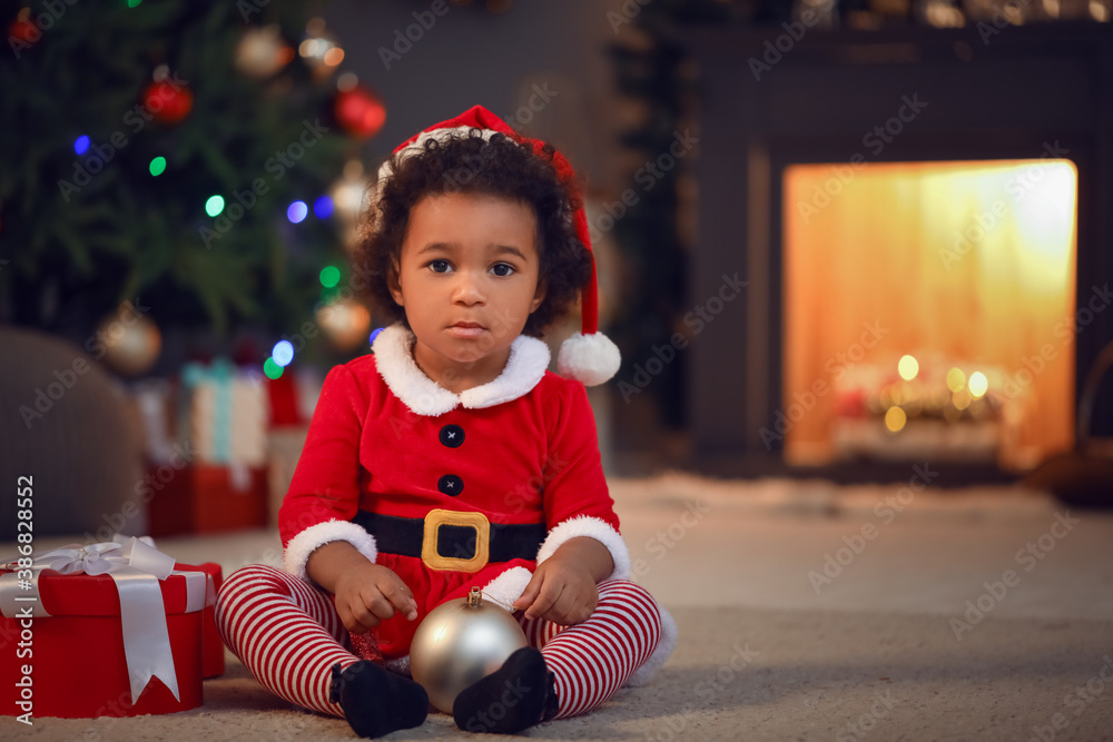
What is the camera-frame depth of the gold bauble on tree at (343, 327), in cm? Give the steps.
Edges: (316, 319), (370, 319)
True span across the line of sight ≈ 14.2 cm
Span in pixels = 370 - 316 = 54 px
Focal length ≈ 1130 px
Depth = focal length · true span / span in pixels = 1130 · 14.2 / 54 = 297.1 cm
